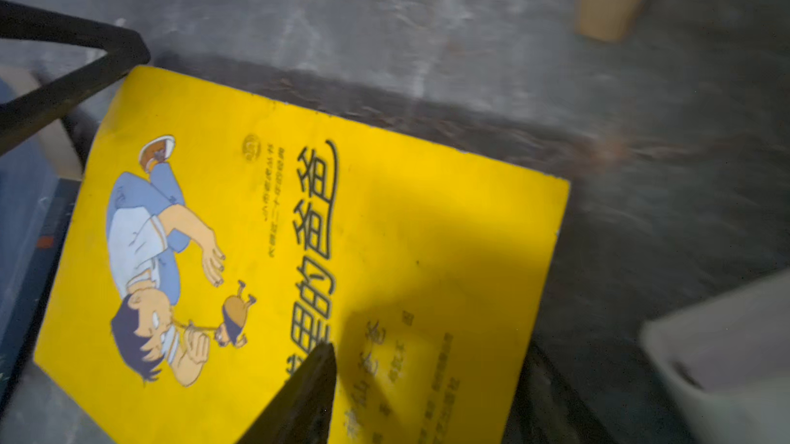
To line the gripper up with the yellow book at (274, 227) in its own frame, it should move 5 centimeters to the left and 2 centimeters up.
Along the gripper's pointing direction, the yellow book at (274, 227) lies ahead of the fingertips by 3 centimeters.
